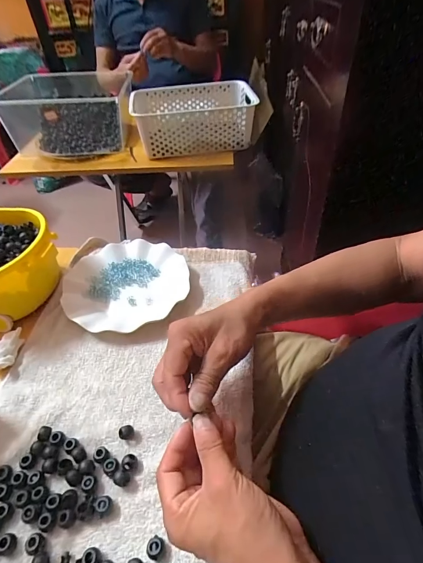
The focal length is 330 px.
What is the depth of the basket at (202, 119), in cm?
89.4
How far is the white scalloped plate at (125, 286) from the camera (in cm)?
51.0
